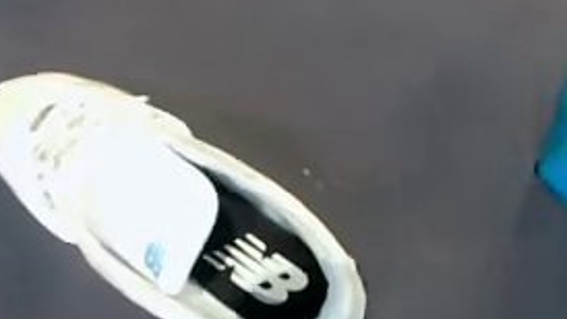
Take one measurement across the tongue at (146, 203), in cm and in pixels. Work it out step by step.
Physical size ≈ 5.8 cm
Opposite edges: (112, 251), (181, 157)
Size in the image = √((181 − 112)² + (251 − 157)²) = 117 px
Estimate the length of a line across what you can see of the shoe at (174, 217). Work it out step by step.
Physical size ≈ 8.6 cm
Opposite edges: (123, 296), (218, 150)
Size in the image = √((218 − 123)² + (296 − 150)²) = 174 px
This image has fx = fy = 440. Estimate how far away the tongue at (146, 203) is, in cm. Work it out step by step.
Distance from the camera = focal length × physical size / size in the image = 440 × 5.8 / 117 = 21.8 cm
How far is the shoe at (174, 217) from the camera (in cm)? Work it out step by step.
Distance from the camera = focal length × physical size / size in the image = 440 × 8.6 / 174 = 21.7 cm
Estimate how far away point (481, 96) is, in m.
0.307
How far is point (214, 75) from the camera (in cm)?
32.1
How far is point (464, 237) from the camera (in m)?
0.288
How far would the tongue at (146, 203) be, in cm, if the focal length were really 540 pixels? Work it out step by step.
Distance from the camera = focal length × physical size / size in the image = 540 × 5.8 / 117 = 26.8 cm
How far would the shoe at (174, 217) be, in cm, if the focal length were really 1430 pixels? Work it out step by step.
Distance from the camera = focal length × physical size / size in the image = 1430 × 8.6 / 174 = 70.7 cm
